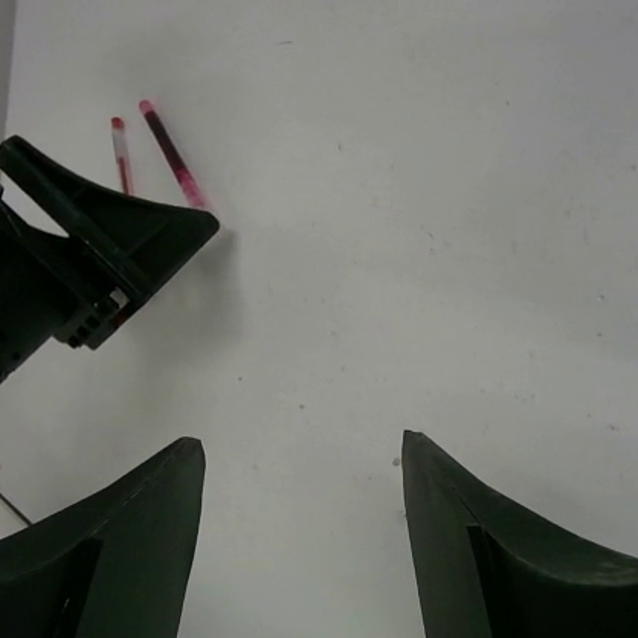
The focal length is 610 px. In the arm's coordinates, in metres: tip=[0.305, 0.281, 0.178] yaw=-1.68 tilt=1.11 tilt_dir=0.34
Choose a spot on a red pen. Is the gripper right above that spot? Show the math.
Red pen: pixel (193, 193)
Spot straight below the gripper: (538, 427)
Gap right in the picture ≈ -0.225 m
Gap up in the picture ≈ 0.156 m
Picture right, in the arm's axes = (cos(yaw), sin(yaw)) = (cos(-1.68), sin(-1.68)) = (-0.109, -0.994)
Picture up, in the arm's axes = (-sin(yaw), cos(yaw)) = (0.994, -0.109)
Move = gap right × picture right + gap up × picture up = -0.225 × (-0.109, -0.994) + 0.156 × (0.994, -0.109) = (0.180, 0.207) m
New position = tip + move = (0.305, 0.281) + (0.180, 0.207) = (0.485, 0.488) m
Distance to move = √(0.180² + 0.207²) = 0.274 m
Lined up (within 0.02 m)? 0.274 ≥ 0.02, so no
